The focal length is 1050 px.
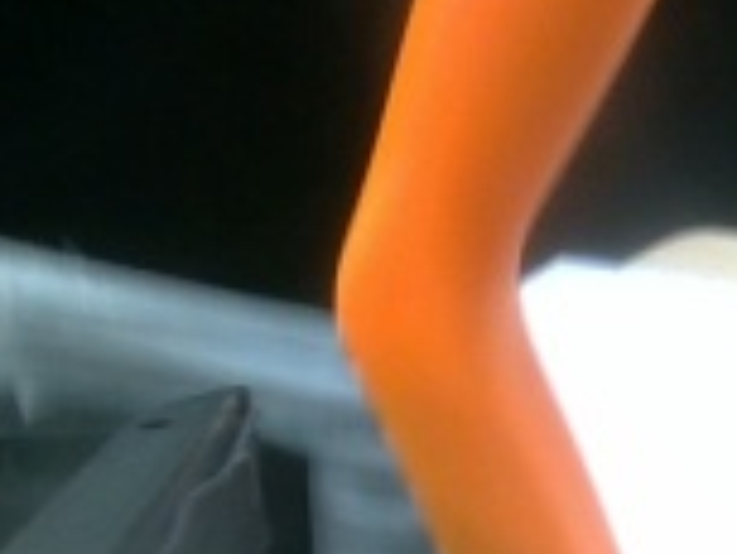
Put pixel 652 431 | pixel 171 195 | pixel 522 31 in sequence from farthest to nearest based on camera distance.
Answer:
pixel 171 195 → pixel 652 431 → pixel 522 31

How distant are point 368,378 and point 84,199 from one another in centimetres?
108.0

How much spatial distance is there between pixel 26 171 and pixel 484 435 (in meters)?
1.071

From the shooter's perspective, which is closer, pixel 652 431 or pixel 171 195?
pixel 652 431

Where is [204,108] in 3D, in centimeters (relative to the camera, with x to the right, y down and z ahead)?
(-17.8, -18.6, 123.6)

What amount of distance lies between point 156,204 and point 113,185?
51 millimetres

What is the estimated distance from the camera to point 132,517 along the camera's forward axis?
7.8cm

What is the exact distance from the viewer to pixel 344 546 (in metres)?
0.135

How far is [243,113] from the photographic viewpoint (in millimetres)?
1271

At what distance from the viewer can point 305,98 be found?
4.365 ft

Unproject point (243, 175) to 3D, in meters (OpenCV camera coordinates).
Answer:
(-0.140, -0.114, 1.264)

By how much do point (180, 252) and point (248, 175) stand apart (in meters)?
0.129

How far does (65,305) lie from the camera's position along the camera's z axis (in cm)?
15.2

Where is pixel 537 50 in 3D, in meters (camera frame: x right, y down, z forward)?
(0.012, -0.016, 0.077)

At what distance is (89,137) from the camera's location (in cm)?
115.1

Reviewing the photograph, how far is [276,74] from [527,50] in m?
1.252

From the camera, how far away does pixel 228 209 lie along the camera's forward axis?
4.095 feet

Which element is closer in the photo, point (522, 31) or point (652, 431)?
point (522, 31)

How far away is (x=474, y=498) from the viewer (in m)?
0.101

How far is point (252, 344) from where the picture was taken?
142 mm

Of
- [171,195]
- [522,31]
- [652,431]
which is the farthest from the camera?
[171,195]

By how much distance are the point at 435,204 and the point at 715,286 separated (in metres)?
0.460
